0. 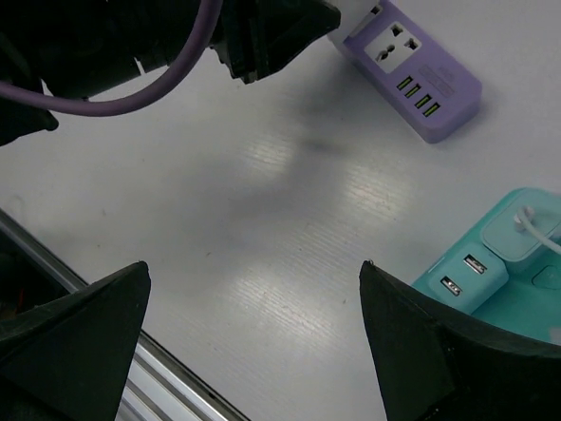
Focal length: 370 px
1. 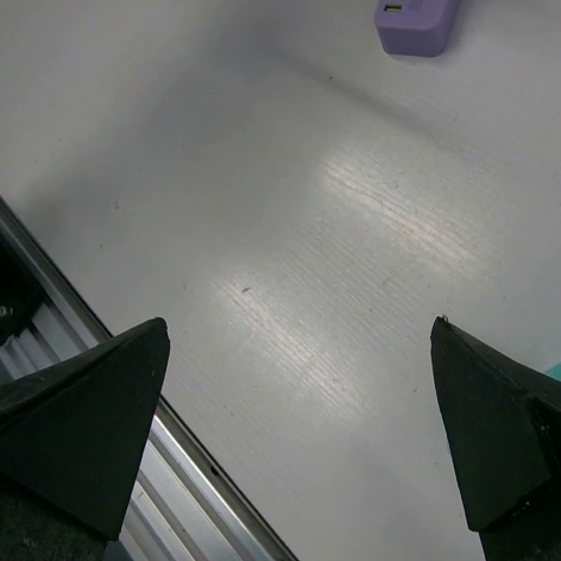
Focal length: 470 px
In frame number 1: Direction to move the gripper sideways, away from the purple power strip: left.
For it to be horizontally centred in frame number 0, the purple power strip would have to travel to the left.
